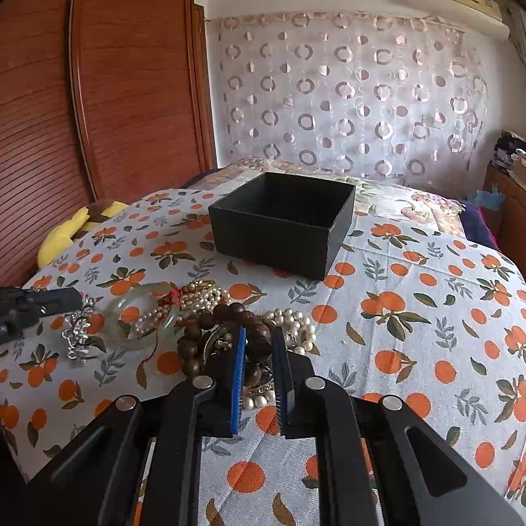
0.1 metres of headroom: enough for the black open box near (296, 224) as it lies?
yep

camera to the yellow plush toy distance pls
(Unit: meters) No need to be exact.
It's about 0.45 metres away.

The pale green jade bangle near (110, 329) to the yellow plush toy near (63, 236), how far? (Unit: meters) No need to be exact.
roughly 0.43 metres

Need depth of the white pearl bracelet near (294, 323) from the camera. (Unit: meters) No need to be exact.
The depth is 0.19 metres.

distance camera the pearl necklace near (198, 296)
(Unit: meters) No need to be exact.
Roughly 0.22 metres.

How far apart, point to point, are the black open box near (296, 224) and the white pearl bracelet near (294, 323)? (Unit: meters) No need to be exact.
~0.08 metres

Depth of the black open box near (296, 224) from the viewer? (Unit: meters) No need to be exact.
0.20 metres.

